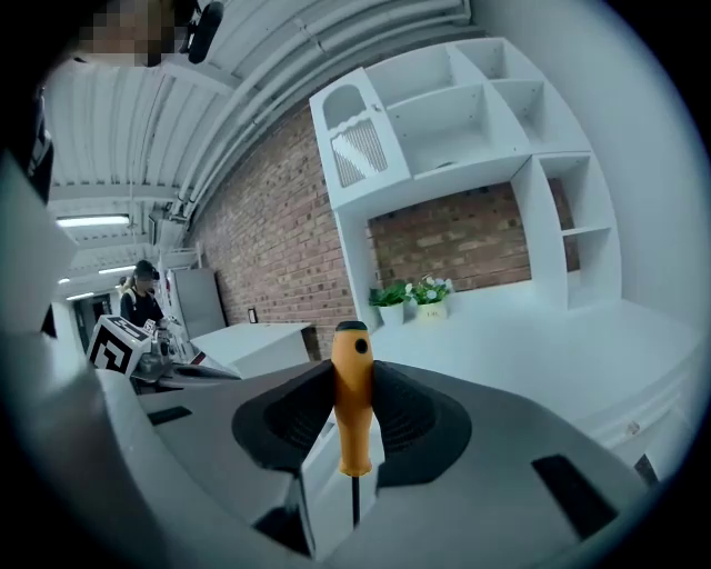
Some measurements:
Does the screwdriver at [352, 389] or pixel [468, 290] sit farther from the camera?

Pixel [468, 290].

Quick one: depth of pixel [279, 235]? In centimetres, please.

118.9 centimetres.

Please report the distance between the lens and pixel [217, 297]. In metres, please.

1.818 metres.

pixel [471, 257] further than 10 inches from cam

Yes.

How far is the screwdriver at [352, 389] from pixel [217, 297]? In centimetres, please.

248.3 centimetres.

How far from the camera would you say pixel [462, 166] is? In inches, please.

15.4 inches.

